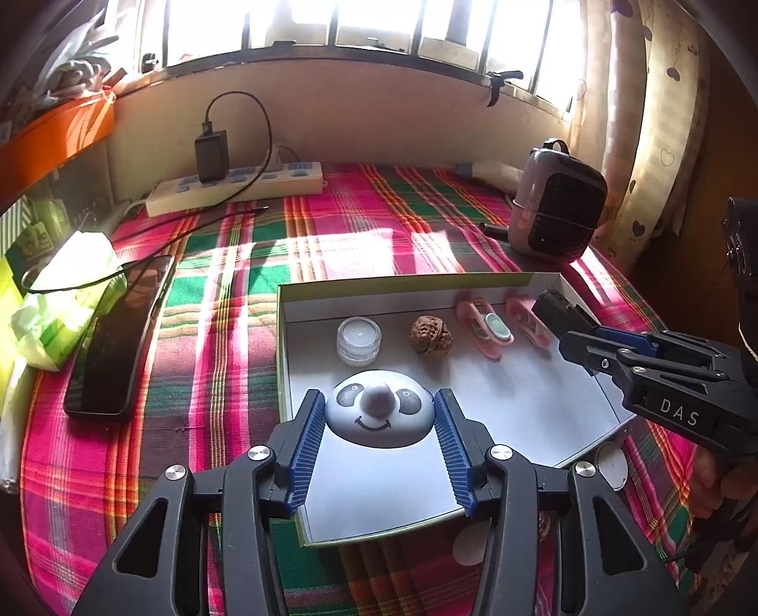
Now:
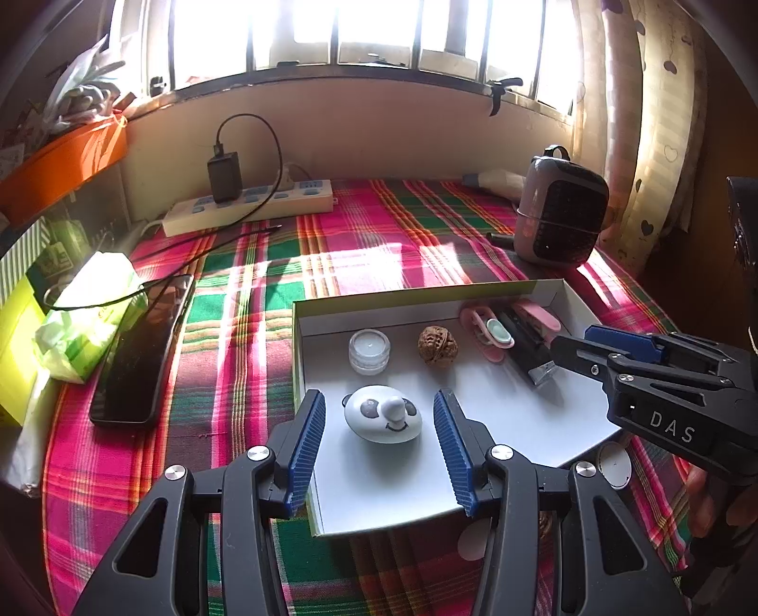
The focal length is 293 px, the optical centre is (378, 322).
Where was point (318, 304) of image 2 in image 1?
[304, 288]
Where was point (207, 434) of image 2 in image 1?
[184, 428]
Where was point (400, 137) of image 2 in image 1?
[394, 122]
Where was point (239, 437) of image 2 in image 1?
[217, 431]
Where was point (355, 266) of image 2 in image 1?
[343, 250]
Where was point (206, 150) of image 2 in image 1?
[194, 128]
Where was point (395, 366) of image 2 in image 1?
[386, 357]
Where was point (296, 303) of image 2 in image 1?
[282, 287]
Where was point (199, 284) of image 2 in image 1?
[180, 266]
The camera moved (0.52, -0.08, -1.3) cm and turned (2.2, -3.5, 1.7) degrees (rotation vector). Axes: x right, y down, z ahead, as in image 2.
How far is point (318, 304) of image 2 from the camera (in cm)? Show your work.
In image 1: (304, 288)
Lens distortion: small
Corrected for the turn = (304, 288) rotated by (-2.2, 3.5, -1.7) degrees = (322, 302)
Parallax in x = 322 - 318 = 4 px, too small to triangulate
Estimated depth: about 19.5 cm
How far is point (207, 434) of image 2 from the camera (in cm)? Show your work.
In image 1: (184, 428)
Lens distortion: too large to triangulate
Estimated depth: about 15.2 cm
